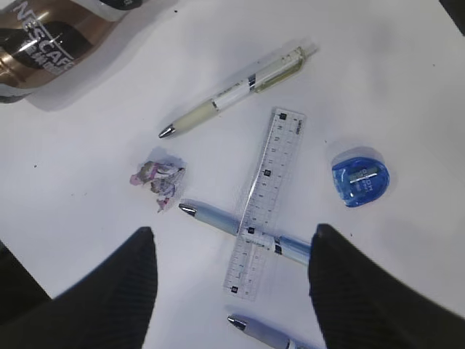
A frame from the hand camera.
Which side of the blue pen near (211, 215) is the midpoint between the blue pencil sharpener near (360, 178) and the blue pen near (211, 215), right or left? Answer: Right.
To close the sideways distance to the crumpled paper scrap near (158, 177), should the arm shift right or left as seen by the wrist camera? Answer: Left.
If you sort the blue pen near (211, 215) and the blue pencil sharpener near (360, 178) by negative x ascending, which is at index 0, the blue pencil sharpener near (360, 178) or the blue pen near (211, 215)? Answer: The blue pencil sharpener.
